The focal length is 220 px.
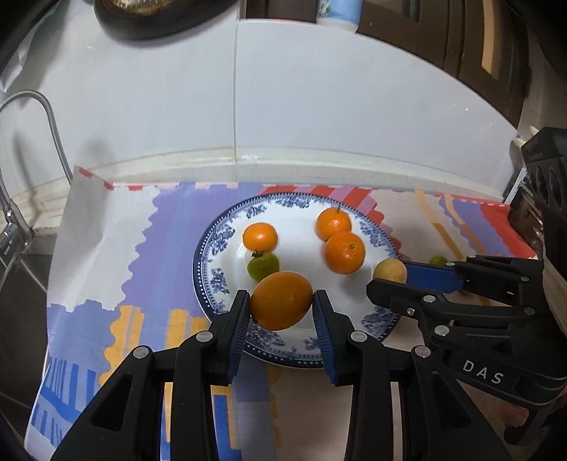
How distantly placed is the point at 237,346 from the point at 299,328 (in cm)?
9.5

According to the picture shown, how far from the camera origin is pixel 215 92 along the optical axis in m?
0.22

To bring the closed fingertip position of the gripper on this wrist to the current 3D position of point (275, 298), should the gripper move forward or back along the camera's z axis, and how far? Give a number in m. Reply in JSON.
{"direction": "back", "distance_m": 0.027}

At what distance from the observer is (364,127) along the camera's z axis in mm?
274

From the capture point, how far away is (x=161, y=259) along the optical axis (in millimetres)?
210

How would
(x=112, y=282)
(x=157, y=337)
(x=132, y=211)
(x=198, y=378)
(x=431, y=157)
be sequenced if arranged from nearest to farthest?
(x=198, y=378) < (x=157, y=337) < (x=112, y=282) < (x=132, y=211) < (x=431, y=157)

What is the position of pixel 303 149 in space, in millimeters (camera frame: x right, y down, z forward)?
(32, -132, 297)

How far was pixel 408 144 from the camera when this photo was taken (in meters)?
0.29

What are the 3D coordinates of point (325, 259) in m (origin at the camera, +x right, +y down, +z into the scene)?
(0.042, 0.018, 0.206)

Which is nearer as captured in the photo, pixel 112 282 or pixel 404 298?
pixel 404 298

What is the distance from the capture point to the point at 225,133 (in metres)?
0.27

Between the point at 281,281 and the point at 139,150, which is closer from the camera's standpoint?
the point at 281,281

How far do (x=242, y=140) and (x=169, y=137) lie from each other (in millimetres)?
107

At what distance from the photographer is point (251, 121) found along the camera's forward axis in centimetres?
25.9

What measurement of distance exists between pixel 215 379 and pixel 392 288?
0.11 m

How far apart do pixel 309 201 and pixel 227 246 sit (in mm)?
126

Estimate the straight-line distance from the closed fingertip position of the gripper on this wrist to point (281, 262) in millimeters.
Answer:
87

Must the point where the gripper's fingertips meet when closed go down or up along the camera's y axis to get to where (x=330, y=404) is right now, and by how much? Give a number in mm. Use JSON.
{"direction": "down", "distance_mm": 85}

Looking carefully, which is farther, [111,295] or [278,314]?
[111,295]

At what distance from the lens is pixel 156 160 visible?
272mm

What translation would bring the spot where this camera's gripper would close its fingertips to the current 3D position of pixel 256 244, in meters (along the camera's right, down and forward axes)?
(-0.024, -0.031, 0.079)

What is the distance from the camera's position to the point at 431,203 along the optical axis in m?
0.33

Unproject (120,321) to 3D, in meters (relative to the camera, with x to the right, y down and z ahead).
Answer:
(-0.150, 0.075, 0.152)

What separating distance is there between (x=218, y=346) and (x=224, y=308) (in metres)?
0.10

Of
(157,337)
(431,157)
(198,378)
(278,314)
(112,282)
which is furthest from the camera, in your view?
(431,157)

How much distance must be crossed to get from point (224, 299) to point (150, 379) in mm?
121

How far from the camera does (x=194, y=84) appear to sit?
0.683 ft
